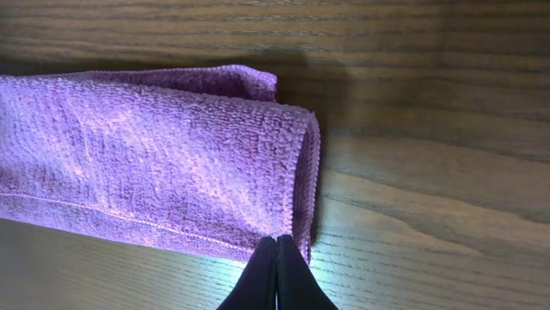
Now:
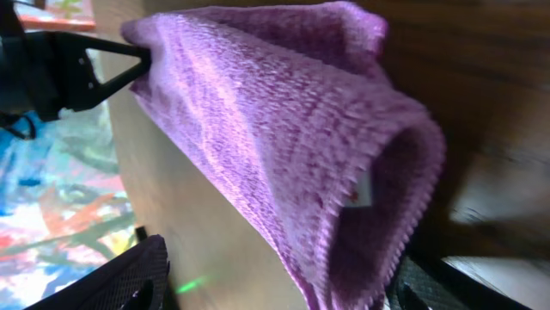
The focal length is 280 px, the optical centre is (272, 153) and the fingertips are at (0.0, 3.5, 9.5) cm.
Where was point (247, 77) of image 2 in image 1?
[198, 114]
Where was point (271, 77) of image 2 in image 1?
[222, 110]
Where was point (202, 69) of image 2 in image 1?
[105, 124]
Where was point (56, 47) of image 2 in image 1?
out of view
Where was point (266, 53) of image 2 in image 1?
[203, 98]
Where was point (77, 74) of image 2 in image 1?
out of view
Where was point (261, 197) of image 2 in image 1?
[195, 216]
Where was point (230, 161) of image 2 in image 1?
[146, 202]
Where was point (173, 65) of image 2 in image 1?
[45, 127]
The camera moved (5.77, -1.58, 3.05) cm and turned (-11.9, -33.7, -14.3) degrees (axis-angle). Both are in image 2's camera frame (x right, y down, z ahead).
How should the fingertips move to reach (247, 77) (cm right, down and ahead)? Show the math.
Match in image 1: (198, 114)
Lens distortion: small
With the camera's turn undone = (198, 114) rotated by (11.9, 33.7, 14.3) degrees = (389, 52)
Shift in x = 389 − 247 = 142 px
Pixels from centre = 389 − 272 = 117 px
Depth = (focal length × move right − pixels from centre × move ahead) ÷ shift = (280 × 5.77 − 117 × 3.05) ÷ 142 = (1615.6 − 356.85) ÷ 142 = 1258.75 ÷ 142 = 8.9 cm
Right of the camera = (x − centre x) × depth ÷ focal length = (247 − 272) × 8.9 ÷ 280 = -0.8 cm
Down from the camera = (y − centre y) × depth ÷ focal length = (77 − 153) × 8.9 ÷ 280 = -2.4 cm
Offset = (right, down, depth) − fingertips = (-0.8, -2.4, 8.9) − (0.0, 3.5, 9.5) = (-0.8, -5.9, -0.6) cm
If I closed now, would that point be between the fingertips? no
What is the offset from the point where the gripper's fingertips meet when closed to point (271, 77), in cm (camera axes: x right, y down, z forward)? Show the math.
Match in image 1: (222, 110)
Lens distortion: small
With the camera's turn undone = (222, 110) rotated by (11.9, 33.7, 14.3) degrees = (419, 50)
Shift in x = 419 − 271 = 148 px
Pixels from centre = 419 − 272 = 147 px
Depth = (focal length × move right − pixels from centre × move ahead) ÷ shift = (280 × 5.77 − 147 × 3.05) ÷ 148 = (1615.6 − 448.35) ÷ 148 = 1167.25 ÷ 148 = 7.9 cm
Right of the camera = (x − centre x) × depth ÷ focal length = (271 − 272) × 7.9 ÷ 280 = 0.0 cm
Down from the camera = (y − centre y) × depth ÷ focal length = (77 − 153) × 7.9 ÷ 280 = -2.1 cm
Offset = (right, down, depth) − fingertips = (0.0, -2.1, 7.9) − (0.0, 3.5, 9.5) = (0.0, -5.6, -1.6) cm
If I closed now, would that point be between the fingertips? no
